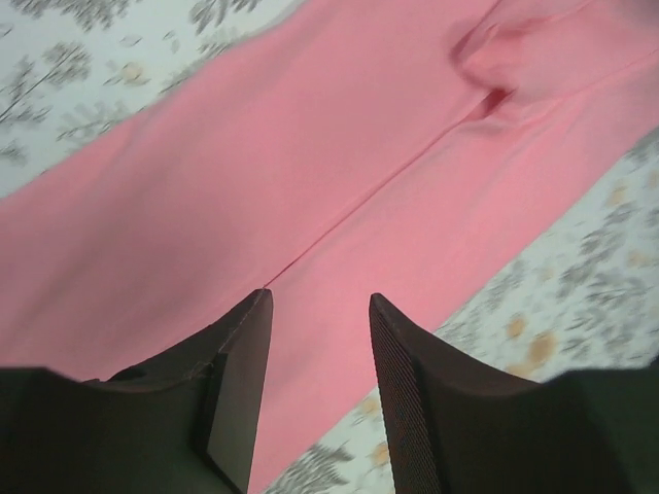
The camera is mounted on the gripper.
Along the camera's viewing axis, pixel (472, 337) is 29.9 cm out.
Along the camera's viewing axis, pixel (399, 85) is 24.1 cm out.
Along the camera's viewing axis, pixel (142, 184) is 20.4 cm out.
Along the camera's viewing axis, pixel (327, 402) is 26.5 cm out.
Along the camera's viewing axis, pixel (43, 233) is 19.3 cm out.
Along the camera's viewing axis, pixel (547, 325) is 32.5 cm out.
